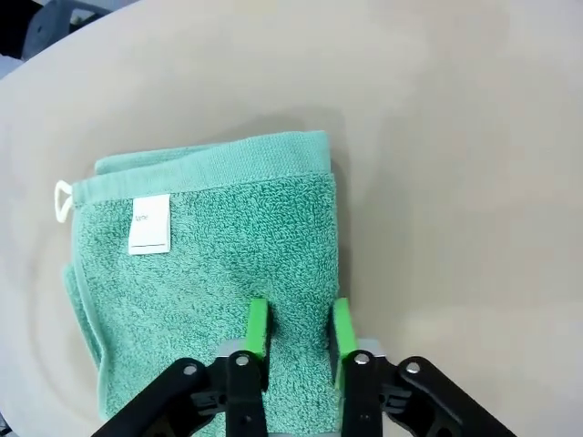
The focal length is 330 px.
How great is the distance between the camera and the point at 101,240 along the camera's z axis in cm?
15.9

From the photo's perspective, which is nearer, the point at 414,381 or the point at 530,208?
the point at 414,381

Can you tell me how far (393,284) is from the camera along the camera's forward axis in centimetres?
16.1

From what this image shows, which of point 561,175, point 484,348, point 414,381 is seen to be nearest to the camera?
point 414,381

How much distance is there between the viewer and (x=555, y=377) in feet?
0.450

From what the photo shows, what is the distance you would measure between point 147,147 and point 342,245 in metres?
0.135

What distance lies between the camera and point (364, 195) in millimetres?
160

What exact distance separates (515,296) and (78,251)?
24.0 cm

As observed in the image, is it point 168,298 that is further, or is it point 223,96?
point 223,96

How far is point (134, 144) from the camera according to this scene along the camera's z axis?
19.7cm

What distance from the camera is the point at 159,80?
0.610 ft

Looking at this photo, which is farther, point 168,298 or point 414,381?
point 168,298

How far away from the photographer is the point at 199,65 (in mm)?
177

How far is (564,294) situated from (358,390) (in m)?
0.138

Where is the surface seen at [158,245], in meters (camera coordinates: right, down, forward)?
(-0.064, 0.010, 0.150)

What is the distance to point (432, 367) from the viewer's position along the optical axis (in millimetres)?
89

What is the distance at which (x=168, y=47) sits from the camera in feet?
0.596

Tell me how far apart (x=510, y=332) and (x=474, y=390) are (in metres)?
0.040

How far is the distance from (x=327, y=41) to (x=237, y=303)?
0.139 m

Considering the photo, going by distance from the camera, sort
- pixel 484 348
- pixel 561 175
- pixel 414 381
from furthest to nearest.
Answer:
pixel 484 348 > pixel 561 175 > pixel 414 381

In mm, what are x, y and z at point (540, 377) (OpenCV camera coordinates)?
(147, 90, 140)

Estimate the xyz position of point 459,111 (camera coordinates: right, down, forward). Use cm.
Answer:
(8.2, -5.6, 14.1)

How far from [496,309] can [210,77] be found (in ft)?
0.669
